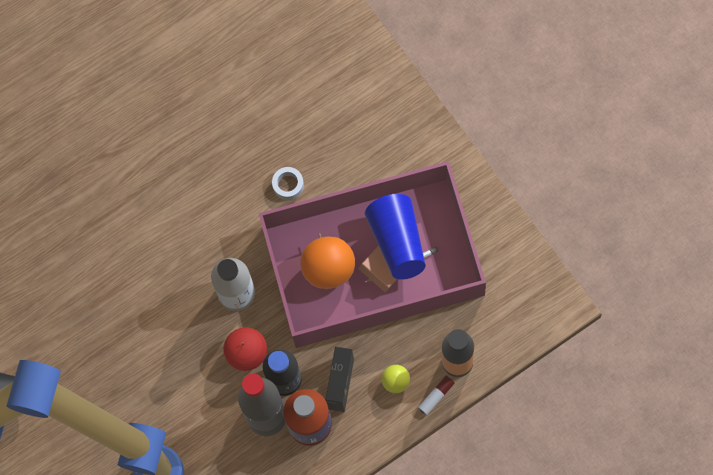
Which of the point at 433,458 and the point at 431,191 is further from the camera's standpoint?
the point at 433,458

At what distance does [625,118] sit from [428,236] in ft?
3.786

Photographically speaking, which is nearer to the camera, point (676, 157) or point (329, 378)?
point (329, 378)

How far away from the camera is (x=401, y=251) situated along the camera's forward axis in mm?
3065

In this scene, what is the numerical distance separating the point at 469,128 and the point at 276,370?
133.4cm

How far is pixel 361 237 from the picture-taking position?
3.169 meters

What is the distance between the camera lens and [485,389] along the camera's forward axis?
3096 millimetres

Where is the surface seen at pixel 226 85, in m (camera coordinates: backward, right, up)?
(-3.253, -0.207, 0.241)

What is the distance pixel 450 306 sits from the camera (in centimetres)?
313.4

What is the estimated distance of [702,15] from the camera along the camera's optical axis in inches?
167.71

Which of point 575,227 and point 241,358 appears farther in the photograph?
point 575,227

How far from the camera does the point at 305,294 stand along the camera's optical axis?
314.7 centimetres

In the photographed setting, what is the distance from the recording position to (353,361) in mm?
3103

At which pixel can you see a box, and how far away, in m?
(339, 378), 3.040 m

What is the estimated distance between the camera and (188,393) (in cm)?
311.3

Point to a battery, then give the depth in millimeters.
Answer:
(436, 395), 3078 millimeters

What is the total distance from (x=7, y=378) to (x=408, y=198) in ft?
2.160

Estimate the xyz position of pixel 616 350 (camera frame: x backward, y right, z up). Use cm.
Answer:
(-406.6, 51.4, -22.4)

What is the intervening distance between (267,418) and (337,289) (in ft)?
0.892
